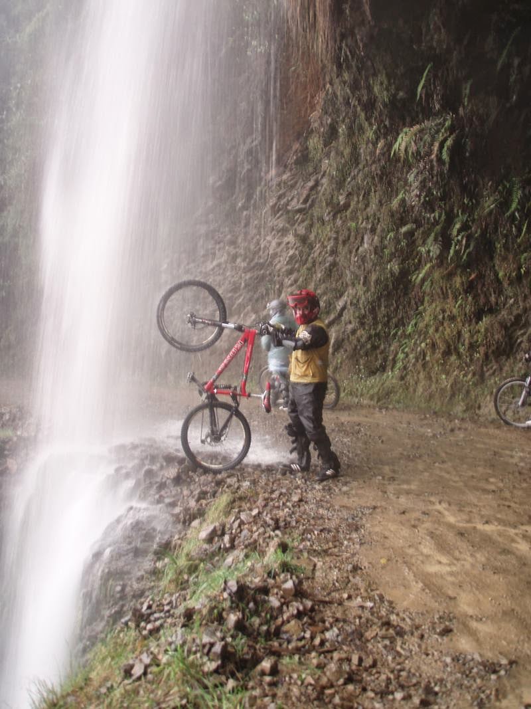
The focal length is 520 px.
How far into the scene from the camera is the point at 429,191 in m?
9.63

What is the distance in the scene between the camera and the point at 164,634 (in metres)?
3.36

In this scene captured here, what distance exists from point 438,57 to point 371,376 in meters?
5.92

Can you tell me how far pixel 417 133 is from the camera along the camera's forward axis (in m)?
9.56

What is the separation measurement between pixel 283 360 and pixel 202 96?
9871 mm

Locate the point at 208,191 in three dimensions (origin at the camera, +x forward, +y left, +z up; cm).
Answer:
(1480, 164, 466)

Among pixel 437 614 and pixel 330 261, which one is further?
pixel 330 261

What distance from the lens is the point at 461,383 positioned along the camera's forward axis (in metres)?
8.96

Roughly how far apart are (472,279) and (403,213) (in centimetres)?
201

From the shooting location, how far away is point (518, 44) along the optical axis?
834 centimetres

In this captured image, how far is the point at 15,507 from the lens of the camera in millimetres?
7980

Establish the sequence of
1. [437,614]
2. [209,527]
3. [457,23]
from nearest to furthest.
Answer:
1. [437,614]
2. [209,527]
3. [457,23]

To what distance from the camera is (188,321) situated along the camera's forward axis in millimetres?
6102

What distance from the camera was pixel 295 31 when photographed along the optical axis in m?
10.9

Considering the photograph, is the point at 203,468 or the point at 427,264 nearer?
the point at 203,468

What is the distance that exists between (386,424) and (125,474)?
4142 mm

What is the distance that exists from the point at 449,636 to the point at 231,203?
42.4ft

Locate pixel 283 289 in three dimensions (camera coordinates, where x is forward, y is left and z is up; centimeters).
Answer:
(1252, -42, 157)

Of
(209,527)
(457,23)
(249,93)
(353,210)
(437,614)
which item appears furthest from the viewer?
(249,93)

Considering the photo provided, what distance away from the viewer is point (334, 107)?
38.6 ft

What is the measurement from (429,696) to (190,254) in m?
13.3

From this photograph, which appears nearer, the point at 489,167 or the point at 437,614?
the point at 437,614

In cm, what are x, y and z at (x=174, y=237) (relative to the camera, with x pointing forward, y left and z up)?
(1509, 265, 340)
